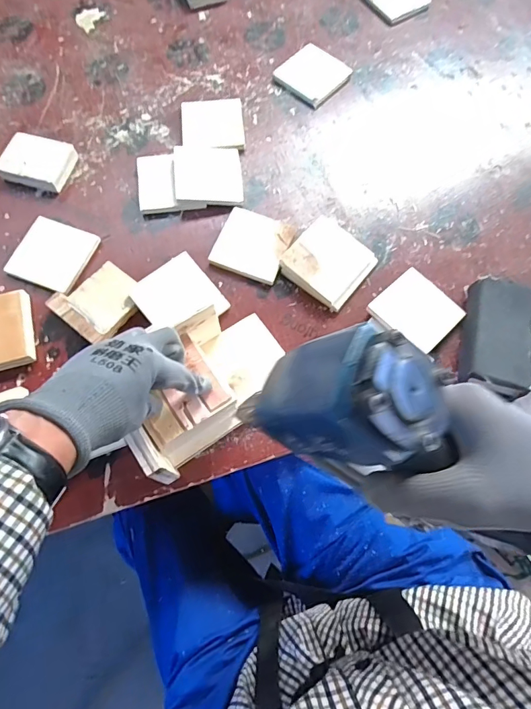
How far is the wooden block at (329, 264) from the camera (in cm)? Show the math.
Opposite edges: (297, 238), (357, 288)
Physical size ≈ 10.4 cm
Size in pixels = √((357 − 297)² + (288 − 238)²) = 78 px
Focal length ≈ 420 px
Distance from the camera = focal length × physical size ÷ size in pixels = 420 × 10.4 ÷ 78 = 56.0 cm
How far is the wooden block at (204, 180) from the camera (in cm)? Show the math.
Opposite edges: (173, 175), (242, 175)
Physical size ≈ 9.8 cm
Size in pixels = 242 − 173 = 69 px
Distance from the camera = focal length × physical size ÷ size in pixels = 420 × 9.8 ÷ 69 = 59.7 cm
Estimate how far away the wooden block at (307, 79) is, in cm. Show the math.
Opposite edges: (288, 58), (336, 91)
Physical size ≈ 9.3 cm
Size in pixels = √((336 − 288)² + (91 − 58)²) = 58 px
Distance from the camera = focal length × physical size ÷ size in pixels = 420 × 9.3 ÷ 58 = 67.3 cm
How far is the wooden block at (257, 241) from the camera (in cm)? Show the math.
Opposite edges: (215, 241), (279, 269)
Physical size ≈ 9.4 cm
Size in pixels = √((279 − 215)² + (269 − 241)²) = 70 px
Distance from the camera = focal length × physical size ÷ size in pixels = 420 × 9.4 ÷ 70 = 56.4 cm
